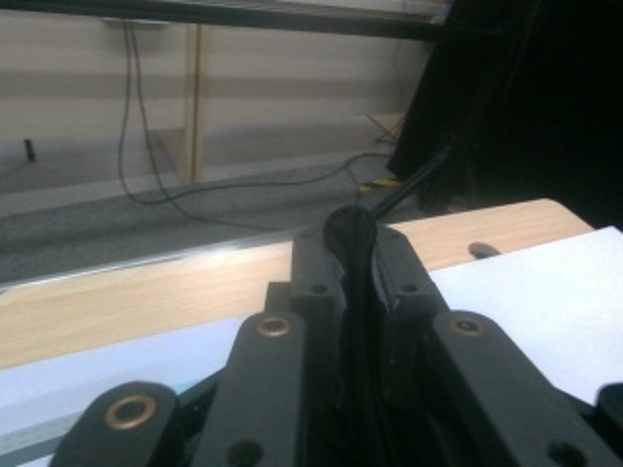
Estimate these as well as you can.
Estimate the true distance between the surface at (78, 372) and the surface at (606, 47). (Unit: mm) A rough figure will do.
1359 mm

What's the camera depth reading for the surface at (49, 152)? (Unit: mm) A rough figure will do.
1528 mm

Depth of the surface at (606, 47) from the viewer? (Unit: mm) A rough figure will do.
1098 mm

